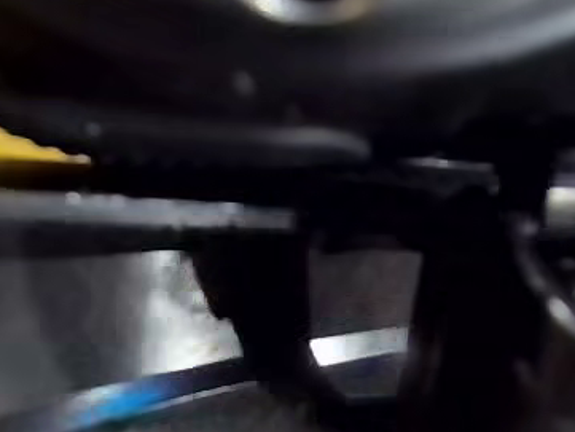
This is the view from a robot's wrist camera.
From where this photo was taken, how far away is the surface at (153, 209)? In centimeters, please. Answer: 6.8 cm
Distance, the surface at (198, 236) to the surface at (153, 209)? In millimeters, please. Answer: 9 mm
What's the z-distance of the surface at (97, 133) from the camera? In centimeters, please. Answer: 5.3 cm
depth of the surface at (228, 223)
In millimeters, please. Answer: 72 mm
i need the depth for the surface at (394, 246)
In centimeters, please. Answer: 6.9 cm
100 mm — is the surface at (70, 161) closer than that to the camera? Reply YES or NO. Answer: YES
